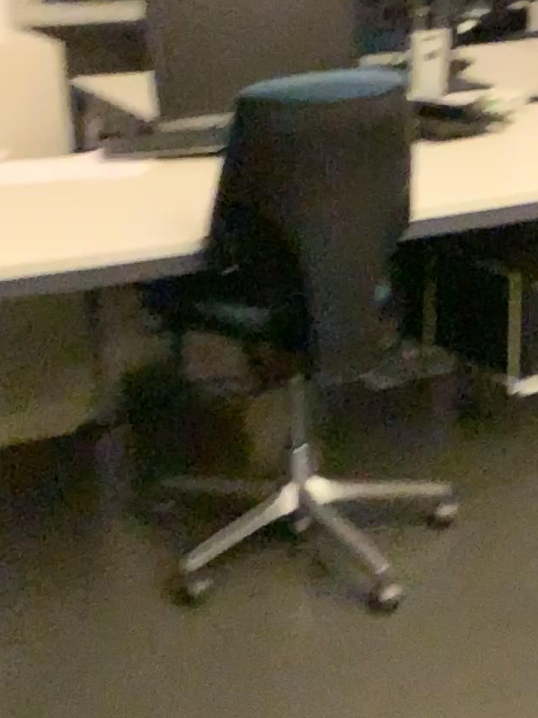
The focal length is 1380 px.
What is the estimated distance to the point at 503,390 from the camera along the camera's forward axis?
11.4 feet

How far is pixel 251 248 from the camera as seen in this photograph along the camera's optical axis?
8.69 ft

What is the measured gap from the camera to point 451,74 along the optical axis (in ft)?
12.5

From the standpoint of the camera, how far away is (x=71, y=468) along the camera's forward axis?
3378 millimetres

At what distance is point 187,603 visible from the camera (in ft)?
8.99

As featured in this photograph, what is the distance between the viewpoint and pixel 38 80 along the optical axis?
3.29m

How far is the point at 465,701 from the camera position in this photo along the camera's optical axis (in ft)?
7.85

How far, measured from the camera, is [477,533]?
9.78 feet

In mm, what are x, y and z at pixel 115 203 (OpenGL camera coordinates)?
(-314, 320, -2881)

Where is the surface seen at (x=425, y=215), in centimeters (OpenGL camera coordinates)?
(32, 29, -284)

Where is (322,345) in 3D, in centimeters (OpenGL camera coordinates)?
(10, 3, -261)

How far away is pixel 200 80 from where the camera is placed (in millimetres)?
3216
